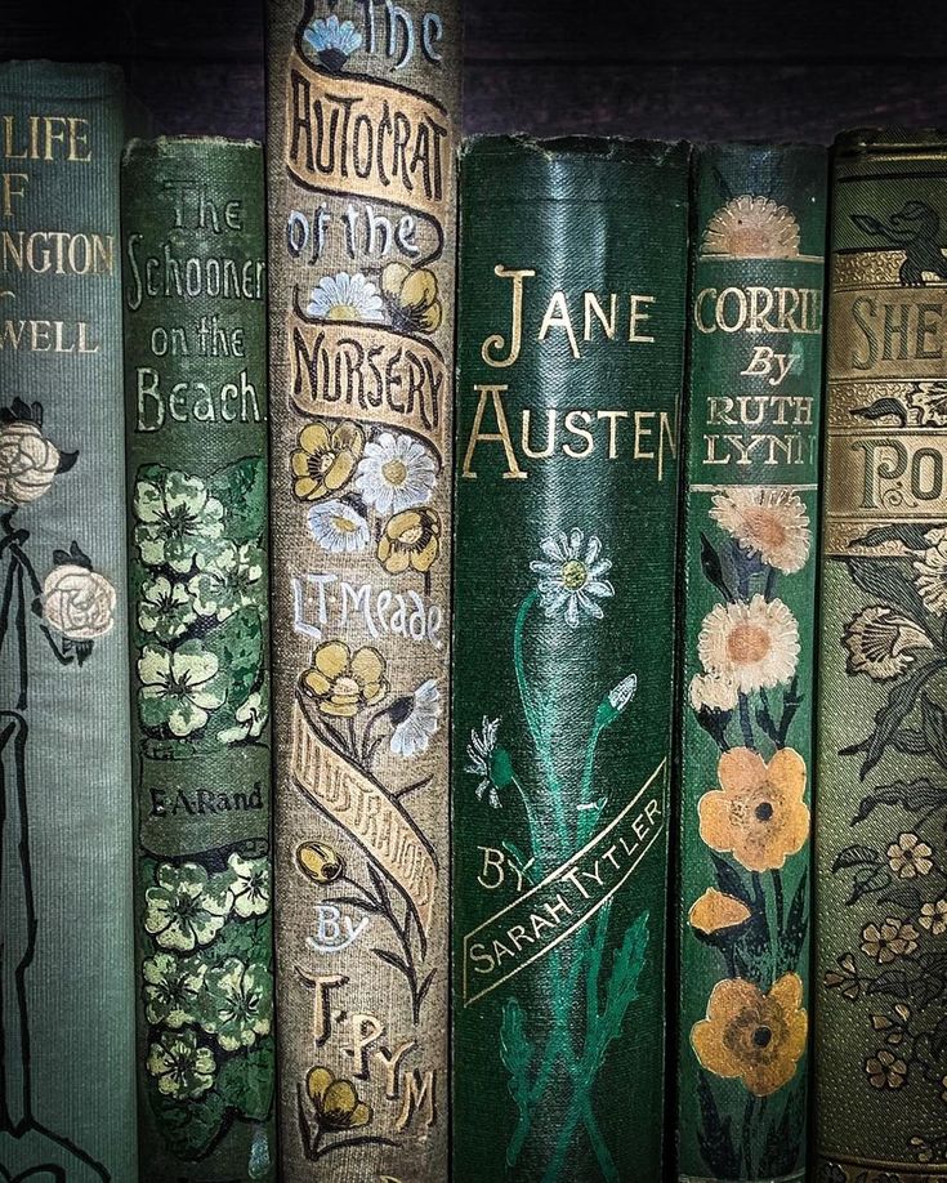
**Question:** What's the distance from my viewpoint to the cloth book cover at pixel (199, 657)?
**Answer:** approximately 0.325 metres

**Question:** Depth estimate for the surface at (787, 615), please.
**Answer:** approximately 0.332 metres

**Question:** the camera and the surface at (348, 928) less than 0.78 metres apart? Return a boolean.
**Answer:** true

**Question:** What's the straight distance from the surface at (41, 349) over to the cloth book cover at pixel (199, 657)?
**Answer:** approximately 0.058 metres

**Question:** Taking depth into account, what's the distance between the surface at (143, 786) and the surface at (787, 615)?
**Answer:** approximately 0.114 metres

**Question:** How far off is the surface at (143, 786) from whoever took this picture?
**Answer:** approximately 0.330 metres

